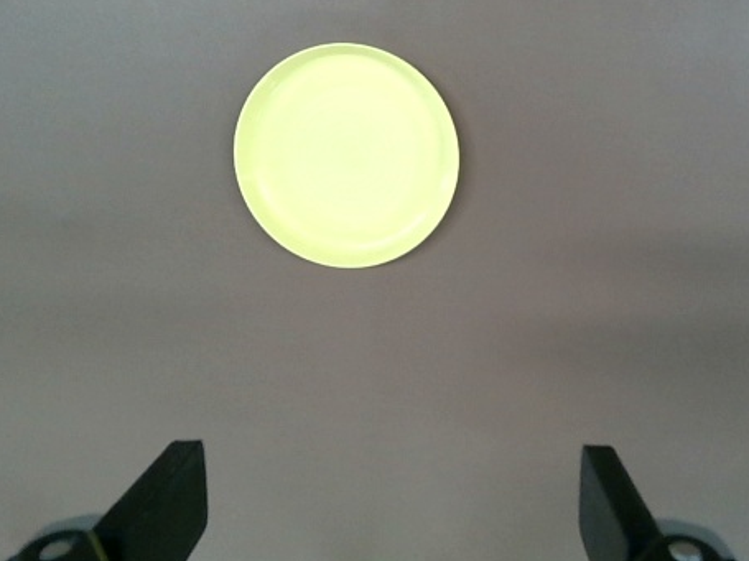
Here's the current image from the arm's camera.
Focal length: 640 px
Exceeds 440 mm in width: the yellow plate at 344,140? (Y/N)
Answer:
N.
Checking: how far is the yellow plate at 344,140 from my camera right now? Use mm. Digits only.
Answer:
535
